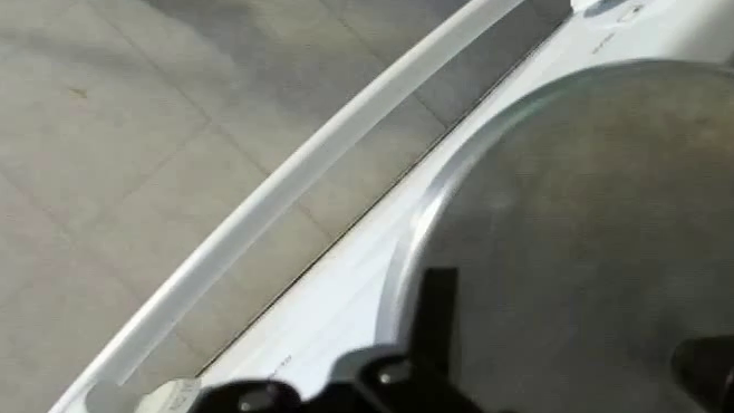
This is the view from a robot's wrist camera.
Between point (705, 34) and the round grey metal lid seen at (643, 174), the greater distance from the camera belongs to point (705, 34).
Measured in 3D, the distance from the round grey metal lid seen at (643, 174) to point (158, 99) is 40 inches.
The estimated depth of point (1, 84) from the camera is 44 inches.
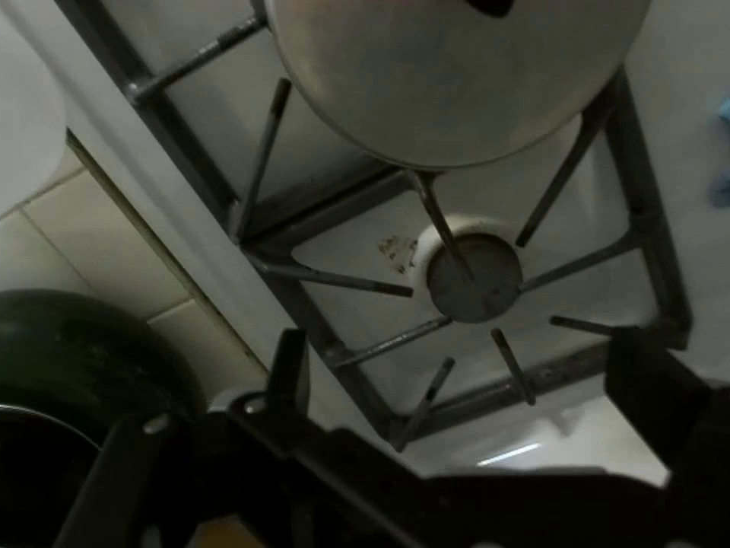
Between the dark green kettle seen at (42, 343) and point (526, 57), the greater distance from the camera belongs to the dark green kettle seen at (42, 343).
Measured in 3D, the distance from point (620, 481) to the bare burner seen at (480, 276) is 12 inches.
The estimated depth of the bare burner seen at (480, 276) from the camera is 15 inches.
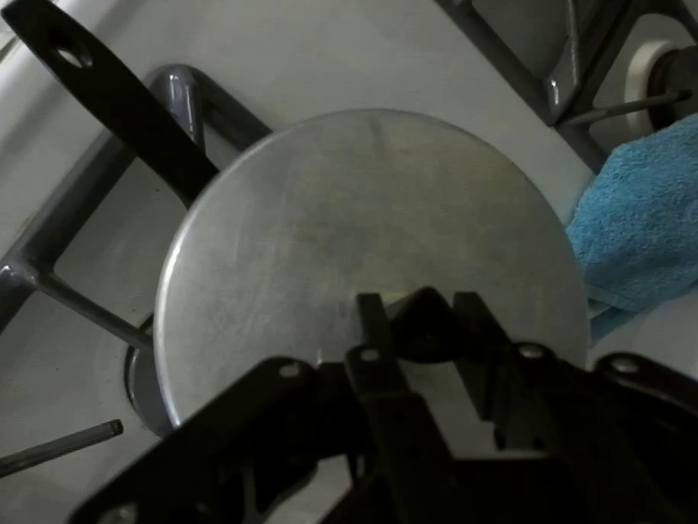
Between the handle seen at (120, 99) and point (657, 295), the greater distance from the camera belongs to point (657, 295).
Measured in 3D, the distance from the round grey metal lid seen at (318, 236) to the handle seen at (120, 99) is 4 inches.
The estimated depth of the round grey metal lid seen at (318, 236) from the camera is 7 inches.
